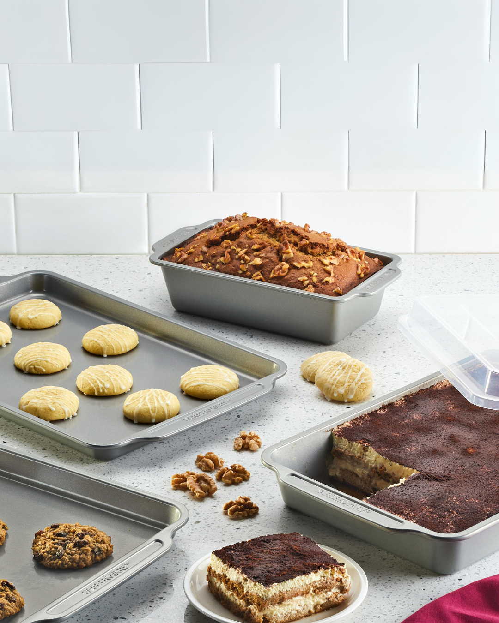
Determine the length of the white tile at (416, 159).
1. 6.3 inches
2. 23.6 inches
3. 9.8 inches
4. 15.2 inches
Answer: 1
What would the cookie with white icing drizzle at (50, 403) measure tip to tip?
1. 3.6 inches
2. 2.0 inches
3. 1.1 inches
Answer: 2
